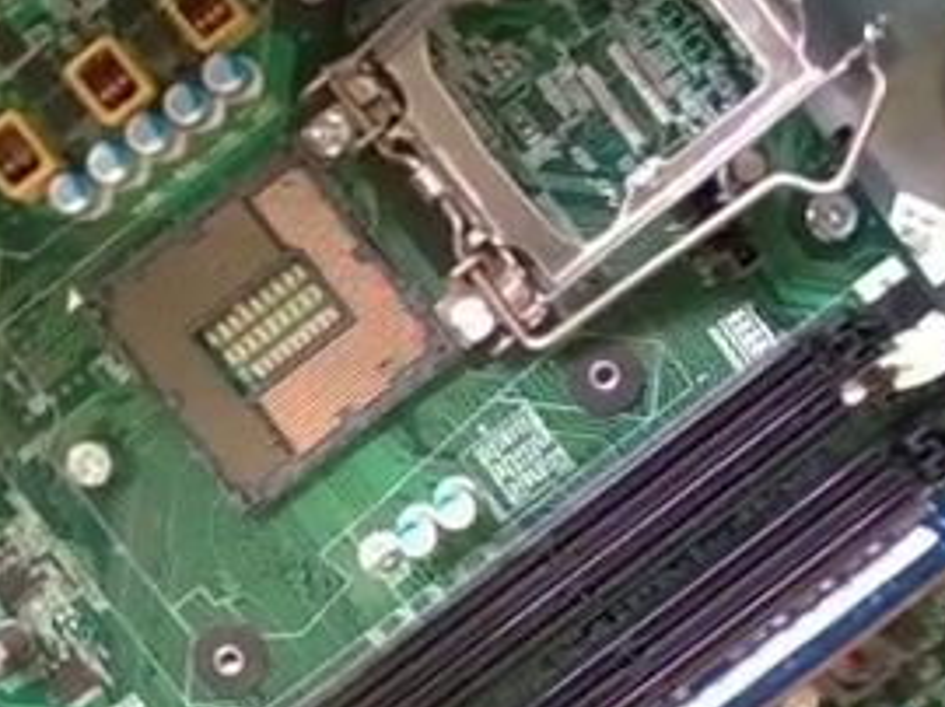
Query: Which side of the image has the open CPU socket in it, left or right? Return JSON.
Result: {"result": "left"}
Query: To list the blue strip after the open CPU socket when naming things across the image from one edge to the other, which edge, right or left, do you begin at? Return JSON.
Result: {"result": "left"}
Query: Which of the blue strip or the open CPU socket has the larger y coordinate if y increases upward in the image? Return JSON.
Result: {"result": "the open CPU socket"}
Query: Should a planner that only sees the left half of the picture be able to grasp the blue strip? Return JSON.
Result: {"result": "no"}
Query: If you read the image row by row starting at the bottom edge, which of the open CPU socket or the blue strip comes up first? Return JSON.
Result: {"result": "the blue strip"}
